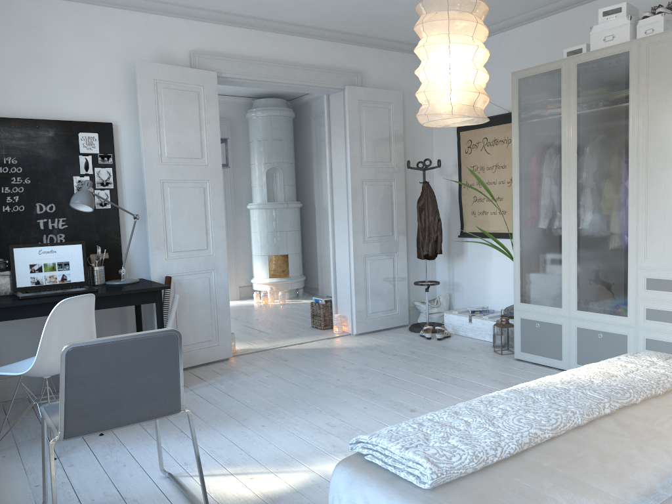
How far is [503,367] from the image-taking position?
4.32 m

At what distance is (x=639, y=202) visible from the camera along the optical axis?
361cm

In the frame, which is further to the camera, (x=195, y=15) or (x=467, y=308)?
(x=467, y=308)

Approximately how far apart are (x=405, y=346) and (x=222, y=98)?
4.59 meters

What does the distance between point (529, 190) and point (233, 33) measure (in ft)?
12.6

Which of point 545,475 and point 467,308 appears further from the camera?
point 467,308

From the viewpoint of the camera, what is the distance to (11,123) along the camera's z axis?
3890 millimetres

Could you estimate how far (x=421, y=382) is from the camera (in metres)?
4.04

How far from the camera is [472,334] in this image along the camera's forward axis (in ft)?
17.4

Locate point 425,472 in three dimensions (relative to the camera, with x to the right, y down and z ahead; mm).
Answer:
(218, 510, 1413)

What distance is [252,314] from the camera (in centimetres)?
697

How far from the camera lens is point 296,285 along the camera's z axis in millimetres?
8046

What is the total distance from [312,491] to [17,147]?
120 inches

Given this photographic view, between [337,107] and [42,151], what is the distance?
8.66ft

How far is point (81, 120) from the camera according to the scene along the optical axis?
418 cm

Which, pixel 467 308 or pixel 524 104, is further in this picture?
pixel 524 104

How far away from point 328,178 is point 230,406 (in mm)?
2755

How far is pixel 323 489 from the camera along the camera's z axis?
2.55 m

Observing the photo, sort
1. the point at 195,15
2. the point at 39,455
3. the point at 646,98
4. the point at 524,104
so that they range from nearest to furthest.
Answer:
the point at 39,455, the point at 646,98, the point at 195,15, the point at 524,104

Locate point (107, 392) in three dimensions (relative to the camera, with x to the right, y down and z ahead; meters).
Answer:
(-0.83, 0.47, 2.11)

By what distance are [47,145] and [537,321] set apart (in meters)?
3.71

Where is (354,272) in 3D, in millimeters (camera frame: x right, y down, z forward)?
(177, 95, 5516)

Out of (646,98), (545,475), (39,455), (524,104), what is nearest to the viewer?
(545,475)
